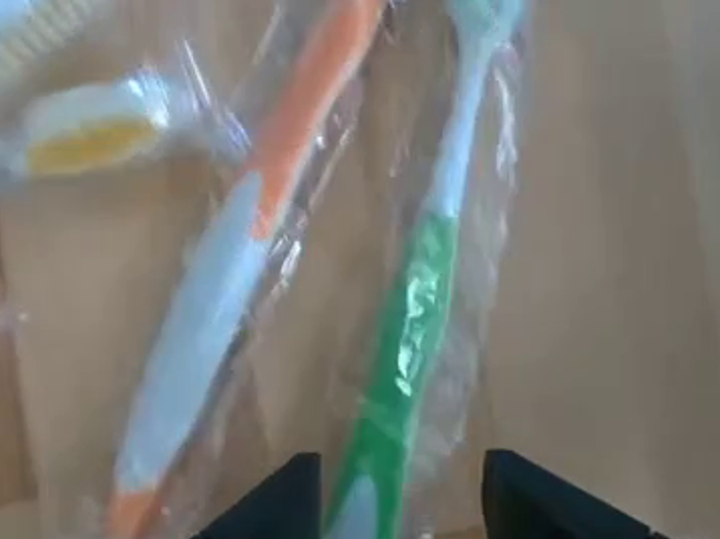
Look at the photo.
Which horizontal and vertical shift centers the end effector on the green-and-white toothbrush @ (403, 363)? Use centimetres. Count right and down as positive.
(-0.1, -1.3)
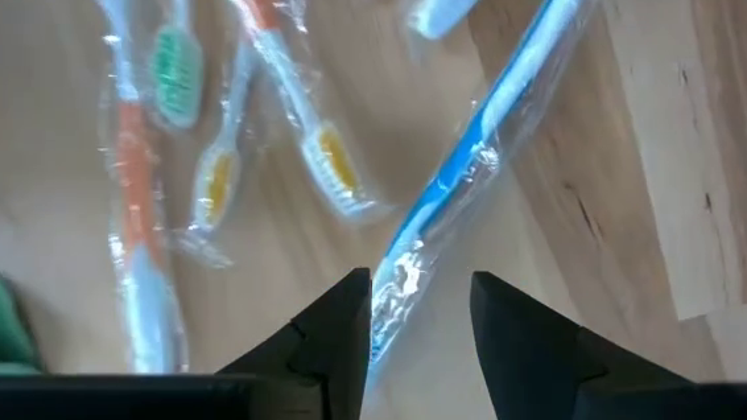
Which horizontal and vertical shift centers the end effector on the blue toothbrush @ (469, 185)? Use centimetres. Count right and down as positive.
(1.9, -1.6)
